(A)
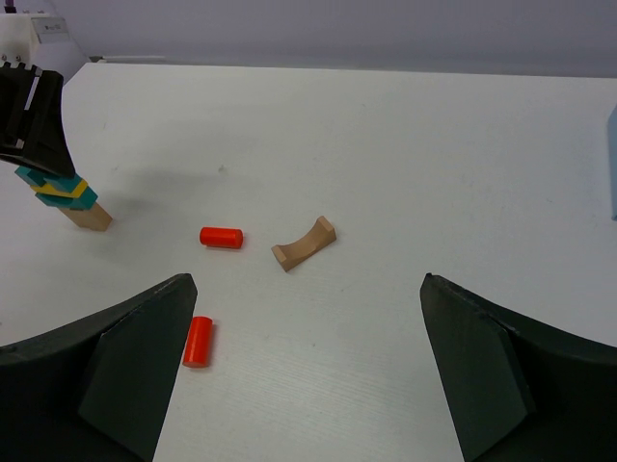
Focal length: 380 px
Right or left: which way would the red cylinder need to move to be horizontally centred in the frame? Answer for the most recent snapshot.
right
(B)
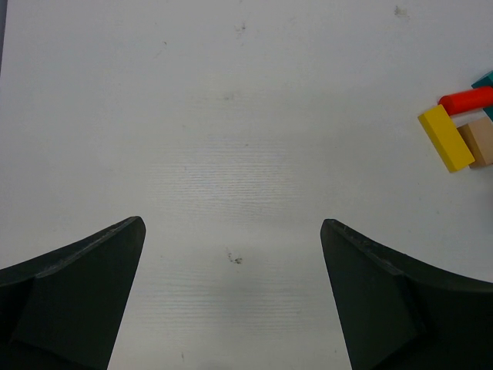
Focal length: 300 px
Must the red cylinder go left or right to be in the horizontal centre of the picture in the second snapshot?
left
